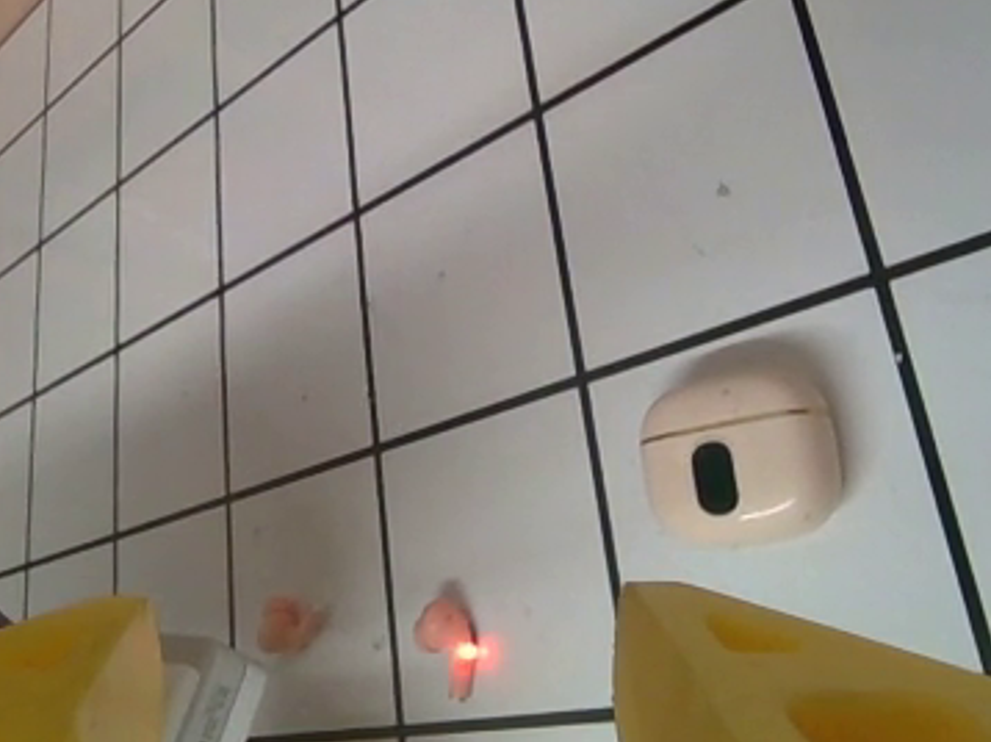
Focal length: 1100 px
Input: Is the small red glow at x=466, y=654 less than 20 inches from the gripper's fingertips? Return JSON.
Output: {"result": true}
